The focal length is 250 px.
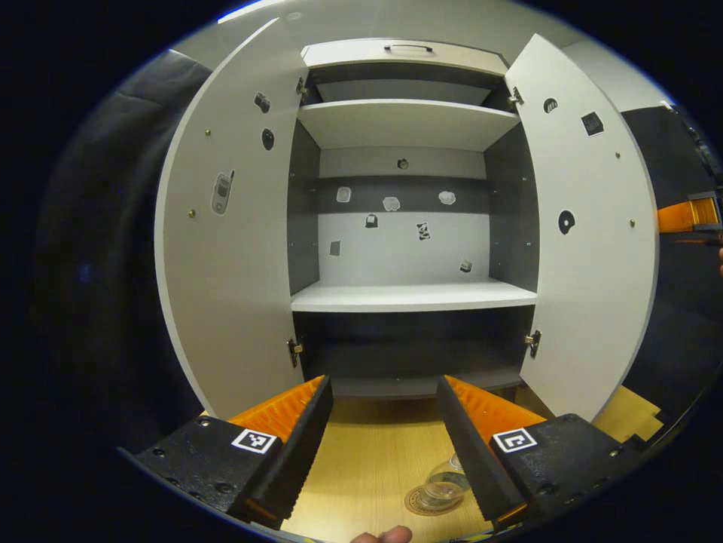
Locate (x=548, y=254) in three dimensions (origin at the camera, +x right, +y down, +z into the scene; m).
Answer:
(0.311, -0.034, 0.313)

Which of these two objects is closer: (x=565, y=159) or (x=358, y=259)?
(x=565, y=159)

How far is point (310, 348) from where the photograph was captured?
0.514 meters

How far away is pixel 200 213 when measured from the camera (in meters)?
0.176

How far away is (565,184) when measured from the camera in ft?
0.808

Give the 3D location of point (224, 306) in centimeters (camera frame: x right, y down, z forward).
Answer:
(-14.1, 3.9, 21.4)

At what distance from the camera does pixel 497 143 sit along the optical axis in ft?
1.582

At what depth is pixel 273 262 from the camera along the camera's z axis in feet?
1.089

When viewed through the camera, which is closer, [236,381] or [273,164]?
[236,381]

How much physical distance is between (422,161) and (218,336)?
2.177 ft

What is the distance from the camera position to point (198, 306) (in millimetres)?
175

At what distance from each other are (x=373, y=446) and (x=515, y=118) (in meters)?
0.835

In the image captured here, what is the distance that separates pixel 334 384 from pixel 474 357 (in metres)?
0.321

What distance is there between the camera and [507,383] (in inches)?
14.06

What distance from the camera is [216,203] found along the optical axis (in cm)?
19.8

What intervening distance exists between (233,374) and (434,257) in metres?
0.568
